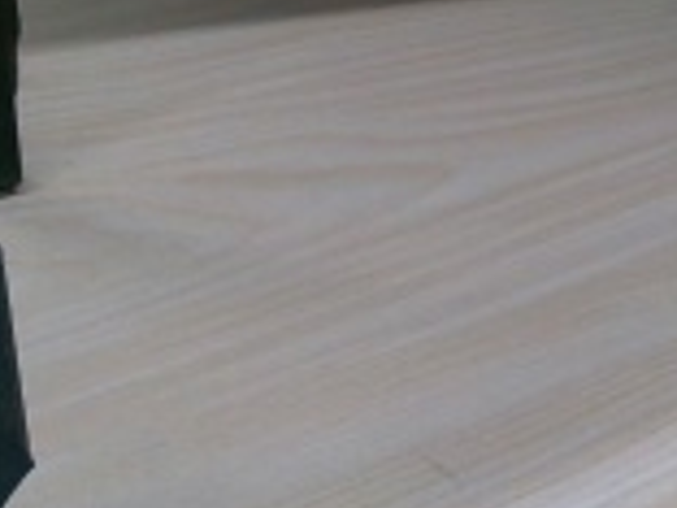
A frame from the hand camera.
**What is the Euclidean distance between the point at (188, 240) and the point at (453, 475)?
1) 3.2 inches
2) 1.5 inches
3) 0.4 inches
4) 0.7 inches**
1

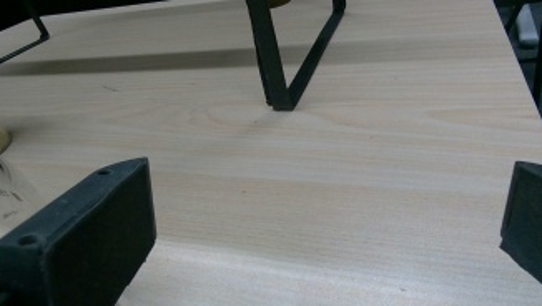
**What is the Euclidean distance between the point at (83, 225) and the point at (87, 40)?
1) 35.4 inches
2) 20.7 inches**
2

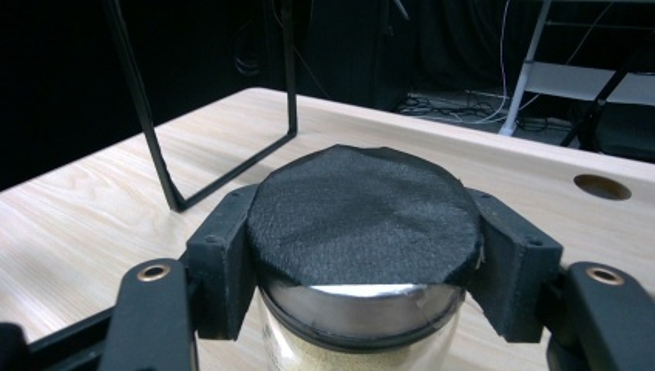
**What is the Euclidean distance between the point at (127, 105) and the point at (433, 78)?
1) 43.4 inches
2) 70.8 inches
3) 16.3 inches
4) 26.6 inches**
2

